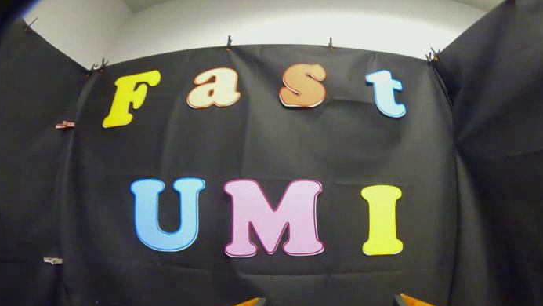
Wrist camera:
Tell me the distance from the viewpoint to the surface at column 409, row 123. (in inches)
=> The camera is 39.0 in from the surface at column 409, row 123.
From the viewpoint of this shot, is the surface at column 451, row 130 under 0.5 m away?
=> no
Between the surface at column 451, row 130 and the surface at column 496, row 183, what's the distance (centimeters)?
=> Straight line: 39.1 cm.
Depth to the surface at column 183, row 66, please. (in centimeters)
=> It's roughly 120.2 cm from the lens.
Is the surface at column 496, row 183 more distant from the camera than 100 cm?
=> no
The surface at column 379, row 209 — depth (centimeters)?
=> That's 85.8 cm.
